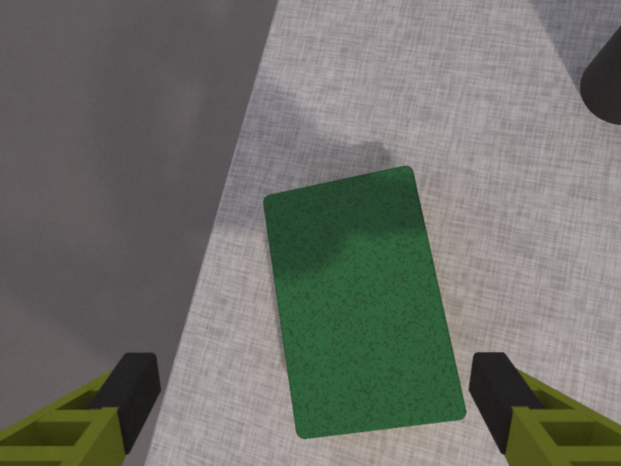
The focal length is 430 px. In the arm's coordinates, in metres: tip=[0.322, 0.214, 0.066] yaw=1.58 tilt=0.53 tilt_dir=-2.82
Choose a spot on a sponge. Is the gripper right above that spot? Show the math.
Sponge: pixel (360, 306)
Spot straight below the gripper: (347, 344)
Error right in the picture ≈ 0.006 m
Error up in the picture ≈ 0.016 m
Picture right, in the arm's axes = (cos(yaw), sin(yaw)) = (cos(1.58), sin(1.58)) = (-0.009, 1.000)
Picture up, in the arm's axes = (-sin(yaw), cos(yaw)) = (-1.000, -0.009)
Move = error right × picture right + error up × picture up = 0.006 × (-0.009, 1.000) + 0.016 × (-1.000, -0.009) = (-0.016, 0.006) m
Goal = tip + move = (0.322, 0.214) + (-0.016, 0.006) = (0.306, 0.220) m
Distance to move = √((-0.016)² + 0.006²) = 0.017 m
Lined up (within 0.02 m)? 0.017 < 0.02, so yes
